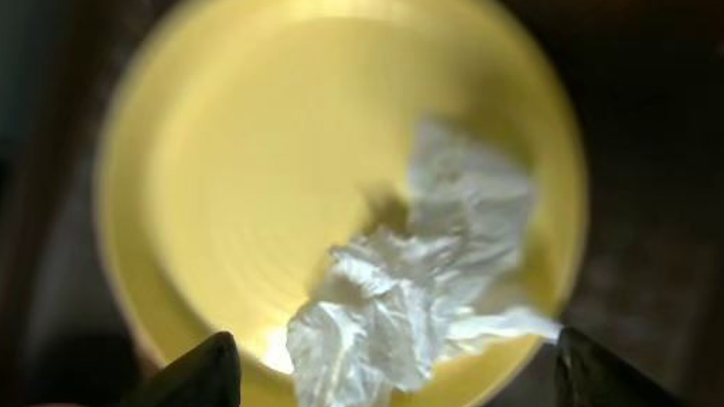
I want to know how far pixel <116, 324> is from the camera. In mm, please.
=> 216 millimeters
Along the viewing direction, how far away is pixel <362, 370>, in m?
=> 0.175 meters
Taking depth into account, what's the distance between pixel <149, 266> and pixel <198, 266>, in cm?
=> 2.0 centimeters
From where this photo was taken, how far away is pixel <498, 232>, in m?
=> 0.164 meters
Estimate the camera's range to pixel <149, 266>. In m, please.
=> 0.199 meters
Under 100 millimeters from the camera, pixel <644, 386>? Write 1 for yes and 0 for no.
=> 1
